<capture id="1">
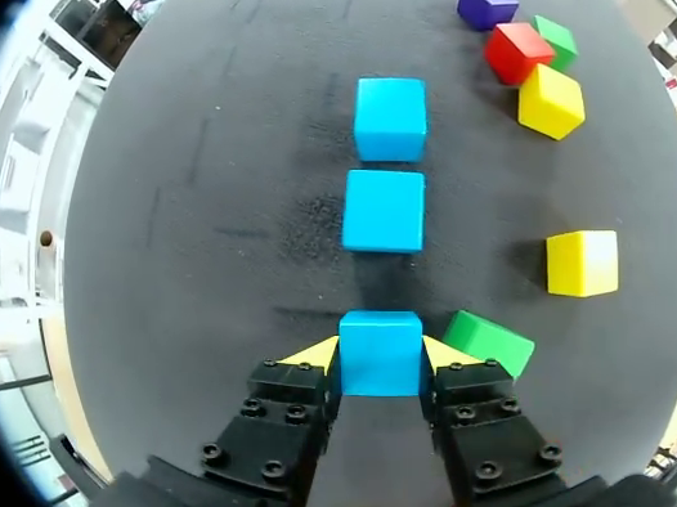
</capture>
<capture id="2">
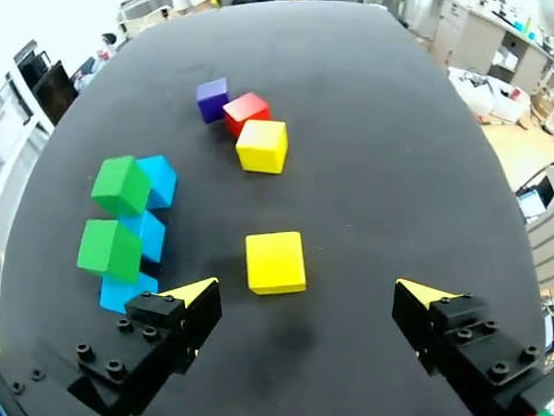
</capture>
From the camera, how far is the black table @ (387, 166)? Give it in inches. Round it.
The black table @ (387, 166) appears at a camera distance of 7 inches.
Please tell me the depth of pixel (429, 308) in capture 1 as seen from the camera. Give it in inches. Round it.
Looking through the camera, pixel (429, 308) in capture 1 is about 5 inches away.
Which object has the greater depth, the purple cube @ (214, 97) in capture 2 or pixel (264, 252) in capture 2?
Of the purple cube @ (214, 97) in capture 2 and pixel (264, 252) in capture 2, the more distant from the viewpoint is the purple cube @ (214, 97) in capture 2.
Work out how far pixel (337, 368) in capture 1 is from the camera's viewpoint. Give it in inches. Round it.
The z-distance from the camera to pixel (337, 368) in capture 1 is 4 inches.
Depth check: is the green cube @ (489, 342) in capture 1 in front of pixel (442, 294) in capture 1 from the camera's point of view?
yes
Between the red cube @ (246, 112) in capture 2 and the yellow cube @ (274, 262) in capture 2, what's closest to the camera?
Weighing the red cube @ (246, 112) in capture 2 against the yellow cube @ (274, 262) in capture 2 for camera distance, the nearer is the yellow cube.
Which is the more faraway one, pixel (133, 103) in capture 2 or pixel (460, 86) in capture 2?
Between pixel (133, 103) in capture 2 and pixel (460, 86) in capture 2, the one lying at greater depth is pixel (460, 86) in capture 2.
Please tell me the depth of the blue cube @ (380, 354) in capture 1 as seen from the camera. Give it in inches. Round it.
The distance between the lens and the blue cube @ (380, 354) in capture 1 is 4 inches.
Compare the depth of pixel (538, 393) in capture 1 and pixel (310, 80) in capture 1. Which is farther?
In terms of distance to the camera, between pixel (538, 393) in capture 1 and pixel (310, 80) in capture 1 the larger belongs to pixel (310, 80) in capture 1.
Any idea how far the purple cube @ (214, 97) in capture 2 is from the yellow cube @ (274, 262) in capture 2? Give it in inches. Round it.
The distance of the purple cube @ (214, 97) in capture 2 from the yellow cube @ (274, 262) in capture 2 is about 6 inches.
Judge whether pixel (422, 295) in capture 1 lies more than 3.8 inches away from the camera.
yes
